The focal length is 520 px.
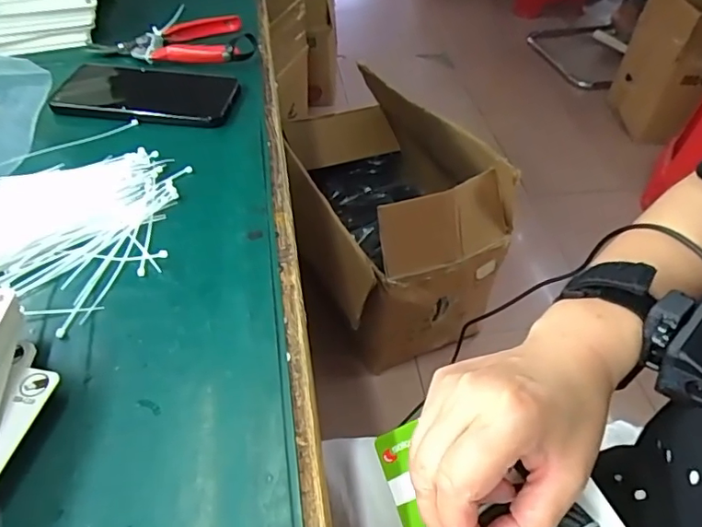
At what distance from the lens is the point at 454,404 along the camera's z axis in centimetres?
24.2

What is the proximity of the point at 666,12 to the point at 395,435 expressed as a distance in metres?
1.851

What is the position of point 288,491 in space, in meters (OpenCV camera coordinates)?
(-0.030, 0.108, 0.247)

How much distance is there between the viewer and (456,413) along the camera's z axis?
238 millimetres

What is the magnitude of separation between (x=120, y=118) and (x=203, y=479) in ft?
1.101

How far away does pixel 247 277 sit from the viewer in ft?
1.118

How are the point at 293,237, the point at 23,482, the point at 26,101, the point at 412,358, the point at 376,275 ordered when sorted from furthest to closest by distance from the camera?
the point at 412,358 > the point at 376,275 > the point at 26,101 > the point at 293,237 > the point at 23,482

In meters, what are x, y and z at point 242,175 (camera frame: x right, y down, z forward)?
(-0.085, -0.069, 0.411)

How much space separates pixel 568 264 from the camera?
171.4 centimetres

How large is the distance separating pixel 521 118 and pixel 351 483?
1.733 meters

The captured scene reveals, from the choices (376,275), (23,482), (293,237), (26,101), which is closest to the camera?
(23,482)

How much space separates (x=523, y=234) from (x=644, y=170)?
46.3 centimetres

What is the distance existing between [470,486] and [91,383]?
0.675 ft

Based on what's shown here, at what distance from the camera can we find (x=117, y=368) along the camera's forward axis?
0.293 m

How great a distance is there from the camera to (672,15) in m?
1.617

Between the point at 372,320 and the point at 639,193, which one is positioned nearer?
the point at 372,320

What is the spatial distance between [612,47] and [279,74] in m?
1.661

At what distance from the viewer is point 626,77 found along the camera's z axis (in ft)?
6.241

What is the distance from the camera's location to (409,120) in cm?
123.2

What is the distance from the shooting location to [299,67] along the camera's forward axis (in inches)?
61.68

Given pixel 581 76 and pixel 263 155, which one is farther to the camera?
pixel 581 76

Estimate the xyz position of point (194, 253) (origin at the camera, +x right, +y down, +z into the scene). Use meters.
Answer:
(-0.105, -0.007, 0.352)

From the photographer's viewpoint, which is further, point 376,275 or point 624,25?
point 624,25
